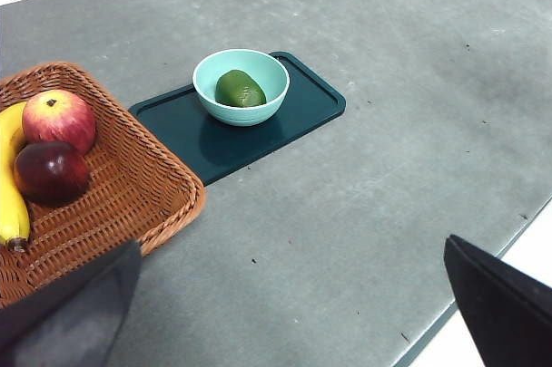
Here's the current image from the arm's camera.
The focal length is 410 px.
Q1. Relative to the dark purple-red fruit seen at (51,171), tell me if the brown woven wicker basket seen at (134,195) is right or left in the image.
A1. right

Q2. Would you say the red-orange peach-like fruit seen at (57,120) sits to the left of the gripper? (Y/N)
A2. Y

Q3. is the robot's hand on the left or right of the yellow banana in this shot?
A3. right

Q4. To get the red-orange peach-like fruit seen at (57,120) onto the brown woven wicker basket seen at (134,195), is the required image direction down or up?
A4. down

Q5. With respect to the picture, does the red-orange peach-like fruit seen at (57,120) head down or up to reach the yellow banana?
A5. down

